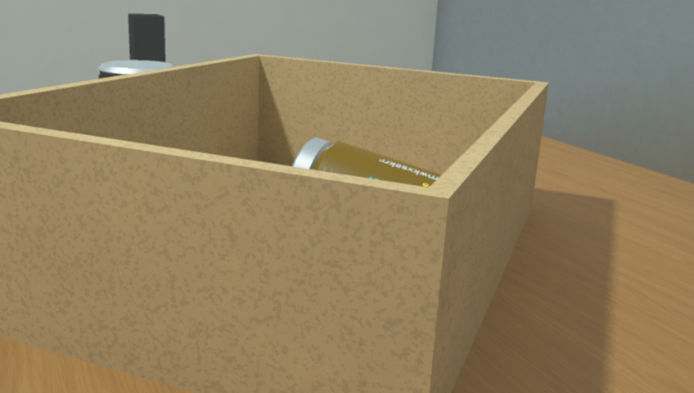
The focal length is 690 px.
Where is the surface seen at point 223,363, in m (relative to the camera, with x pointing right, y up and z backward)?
(-0.059, -0.080, -0.332)

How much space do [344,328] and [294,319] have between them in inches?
0.95

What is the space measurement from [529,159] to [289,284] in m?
0.316

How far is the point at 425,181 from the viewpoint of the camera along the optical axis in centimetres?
46.8

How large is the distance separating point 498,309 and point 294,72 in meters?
0.357

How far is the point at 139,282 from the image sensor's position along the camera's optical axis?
33.8 centimetres

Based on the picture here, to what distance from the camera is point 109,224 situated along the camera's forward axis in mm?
335

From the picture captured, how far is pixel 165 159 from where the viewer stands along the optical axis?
31.3 centimetres

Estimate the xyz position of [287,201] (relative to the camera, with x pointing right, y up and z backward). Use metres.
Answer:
(-0.025, -0.002, -0.296)

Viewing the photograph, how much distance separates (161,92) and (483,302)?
1.030 feet

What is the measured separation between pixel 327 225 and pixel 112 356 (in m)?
0.148

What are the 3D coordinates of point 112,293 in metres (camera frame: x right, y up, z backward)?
(-0.117, -0.048, -0.346)

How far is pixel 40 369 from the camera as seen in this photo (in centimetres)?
35.6

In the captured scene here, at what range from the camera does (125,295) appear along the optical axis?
1.126 ft

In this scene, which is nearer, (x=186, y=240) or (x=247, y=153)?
(x=186, y=240)

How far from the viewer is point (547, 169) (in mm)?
809

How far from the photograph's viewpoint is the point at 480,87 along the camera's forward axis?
641mm

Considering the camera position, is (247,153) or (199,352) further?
(247,153)

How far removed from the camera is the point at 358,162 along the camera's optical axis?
47.8 centimetres

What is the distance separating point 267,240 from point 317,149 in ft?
0.632

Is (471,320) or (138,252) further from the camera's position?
(471,320)

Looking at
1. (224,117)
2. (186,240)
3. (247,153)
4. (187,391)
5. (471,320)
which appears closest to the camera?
(186,240)

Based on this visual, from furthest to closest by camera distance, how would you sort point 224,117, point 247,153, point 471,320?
1. point 247,153
2. point 224,117
3. point 471,320
